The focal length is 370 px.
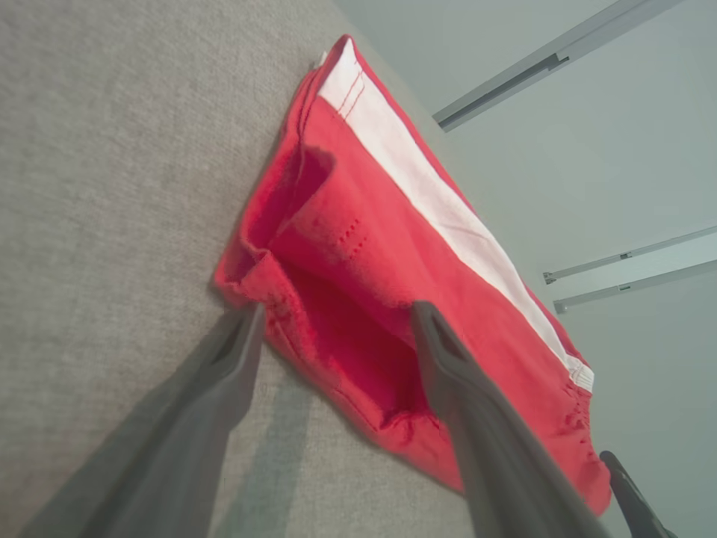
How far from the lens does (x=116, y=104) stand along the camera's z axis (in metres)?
0.10

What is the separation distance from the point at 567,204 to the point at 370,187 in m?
1.00

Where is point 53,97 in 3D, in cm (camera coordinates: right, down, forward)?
(-7.4, -4.2, 8.2)

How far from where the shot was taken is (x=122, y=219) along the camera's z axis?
0.09m

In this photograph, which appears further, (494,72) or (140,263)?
(494,72)

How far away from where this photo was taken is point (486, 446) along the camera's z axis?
0.217 feet

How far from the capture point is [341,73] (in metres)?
0.16

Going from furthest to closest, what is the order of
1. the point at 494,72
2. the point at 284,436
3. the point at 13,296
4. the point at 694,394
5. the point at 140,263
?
1. the point at 694,394
2. the point at 494,72
3. the point at 284,436
4. the point at 140,263
5. the point at 13,296

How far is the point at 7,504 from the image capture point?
61 mm

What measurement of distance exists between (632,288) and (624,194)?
35.1 centimetres

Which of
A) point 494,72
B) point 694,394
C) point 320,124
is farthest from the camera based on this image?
point 694,394

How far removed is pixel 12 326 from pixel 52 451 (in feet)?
0.09

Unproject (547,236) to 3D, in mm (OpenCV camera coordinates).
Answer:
(560, -97, 1119)

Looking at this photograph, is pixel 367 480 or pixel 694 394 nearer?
pixel 367 480

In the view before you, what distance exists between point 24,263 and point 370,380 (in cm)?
10.4

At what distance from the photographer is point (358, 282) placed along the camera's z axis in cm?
11.0

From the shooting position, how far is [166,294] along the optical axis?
92 millimetres

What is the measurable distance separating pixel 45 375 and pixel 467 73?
2.444ft

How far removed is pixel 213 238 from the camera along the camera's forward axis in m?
0.11

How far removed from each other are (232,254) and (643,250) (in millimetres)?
1395

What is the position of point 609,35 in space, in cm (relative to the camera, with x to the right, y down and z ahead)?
(42.0, -39.1, 60.5)

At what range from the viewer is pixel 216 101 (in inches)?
4.84

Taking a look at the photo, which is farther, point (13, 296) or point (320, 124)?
point (320, 124)
